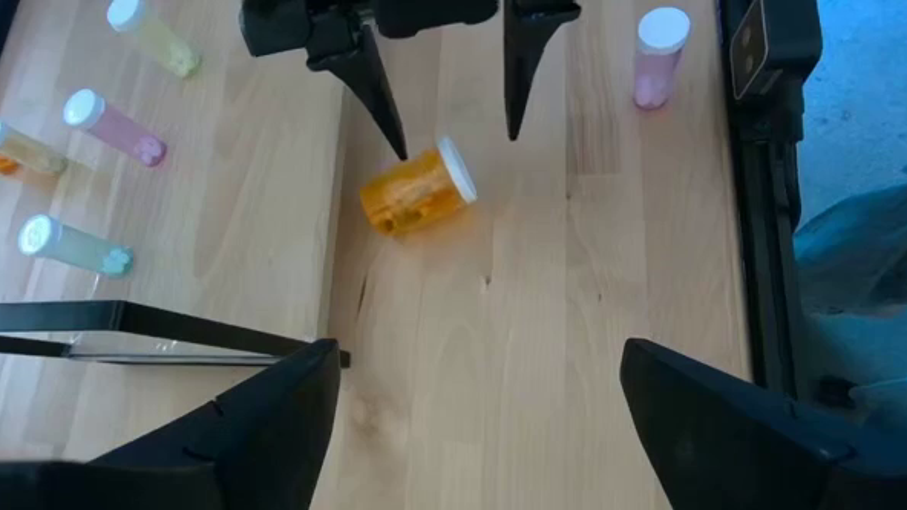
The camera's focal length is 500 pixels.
Query: If the yellowish pill bottle at (422, 190) is dragged toward the pink bottle at (92, 115), which side of the yellowish pill bottle at (422, 190) leads, left or right?
Result: left
Query: Would moving the gripper right in the camera's view bring it closer to the pink bottle at (92, 115)?
Result: no
